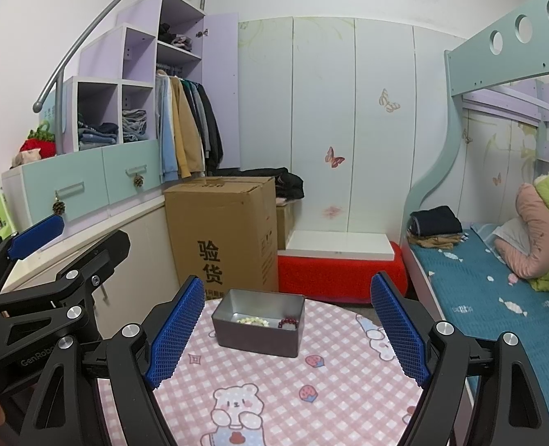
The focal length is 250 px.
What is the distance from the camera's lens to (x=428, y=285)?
1.014 metres

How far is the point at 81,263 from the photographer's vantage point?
10.2 cm

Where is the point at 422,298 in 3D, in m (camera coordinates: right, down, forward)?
(0.734, 0.387, 1.074)

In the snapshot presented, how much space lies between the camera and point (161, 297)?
3.685 ft

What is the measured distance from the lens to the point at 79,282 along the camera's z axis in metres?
0.090

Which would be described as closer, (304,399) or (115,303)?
(304,399)

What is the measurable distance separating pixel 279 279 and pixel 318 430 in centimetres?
126.2

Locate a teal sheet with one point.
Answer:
[515, 310]

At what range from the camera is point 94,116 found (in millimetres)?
898

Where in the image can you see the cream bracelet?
[254, 321]

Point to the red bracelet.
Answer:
(288, 324)

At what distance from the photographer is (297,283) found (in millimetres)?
1491

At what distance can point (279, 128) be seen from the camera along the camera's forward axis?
1.571m

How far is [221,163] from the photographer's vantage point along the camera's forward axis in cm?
165.9

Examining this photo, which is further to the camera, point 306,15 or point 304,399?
point 306,15

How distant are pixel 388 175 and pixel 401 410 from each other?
1485 mm

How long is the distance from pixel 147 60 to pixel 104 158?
611 millimetres

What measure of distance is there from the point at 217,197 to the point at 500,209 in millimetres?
1913

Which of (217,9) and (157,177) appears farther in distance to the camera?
(217,9)

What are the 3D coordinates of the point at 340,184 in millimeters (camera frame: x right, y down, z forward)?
(430, -250, 1605)
